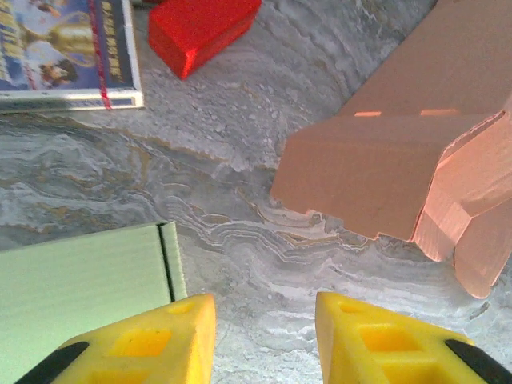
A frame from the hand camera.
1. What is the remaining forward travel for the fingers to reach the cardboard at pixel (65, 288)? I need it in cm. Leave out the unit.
2.4
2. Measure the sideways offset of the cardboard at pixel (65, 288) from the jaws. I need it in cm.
7.8 left
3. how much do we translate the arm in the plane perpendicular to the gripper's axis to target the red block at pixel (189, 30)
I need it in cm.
4.0 left, then 7.8 up
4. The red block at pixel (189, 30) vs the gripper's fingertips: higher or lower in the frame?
higher
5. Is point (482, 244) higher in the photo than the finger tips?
yes
